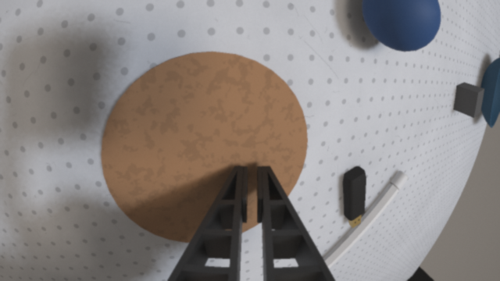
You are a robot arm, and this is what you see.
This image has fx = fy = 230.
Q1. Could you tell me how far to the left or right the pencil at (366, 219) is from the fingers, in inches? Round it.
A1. The left/right displacement of the pencil at (366, 219) relative to the tool tip is 4 inches to the right.

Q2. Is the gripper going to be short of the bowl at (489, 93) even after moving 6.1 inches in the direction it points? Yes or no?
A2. no

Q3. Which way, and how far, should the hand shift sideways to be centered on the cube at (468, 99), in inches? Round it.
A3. The arm's lateral step to align the jaws with the cube at (468, 99) is 8 inches to the right.

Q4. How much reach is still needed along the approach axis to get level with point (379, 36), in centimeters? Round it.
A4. The fingertips would come level with point (379, 36) after a forward move of 2 centimeters.

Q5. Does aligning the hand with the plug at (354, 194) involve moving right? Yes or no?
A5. yes

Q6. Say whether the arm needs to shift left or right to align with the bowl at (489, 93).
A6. Relative to my fingers, the bowl at (489, 93) is on my right.

